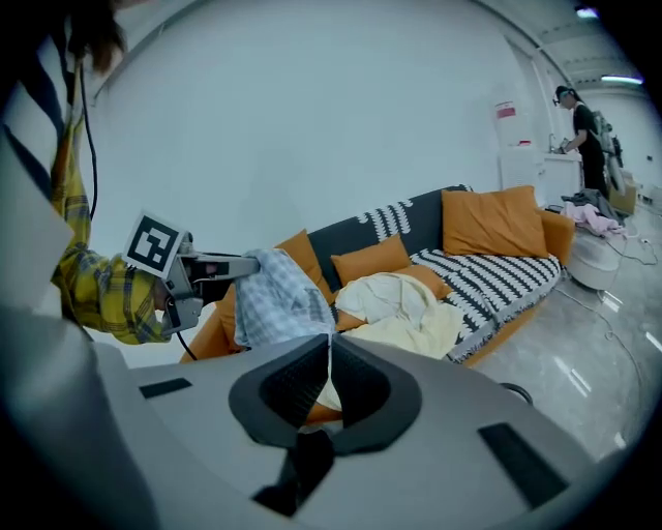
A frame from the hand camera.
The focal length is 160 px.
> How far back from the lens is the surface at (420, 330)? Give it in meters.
0.363 m from the camera.
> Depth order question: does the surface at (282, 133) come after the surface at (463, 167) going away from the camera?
no
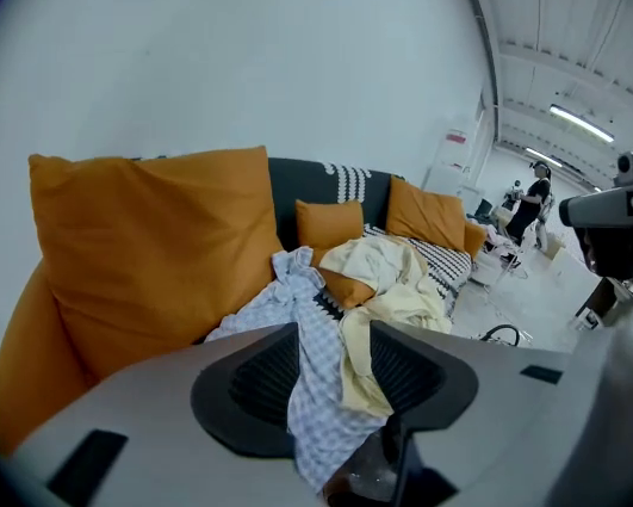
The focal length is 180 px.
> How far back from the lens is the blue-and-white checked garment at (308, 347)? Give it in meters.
0.307 m from the camera.
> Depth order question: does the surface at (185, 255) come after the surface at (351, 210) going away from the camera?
no
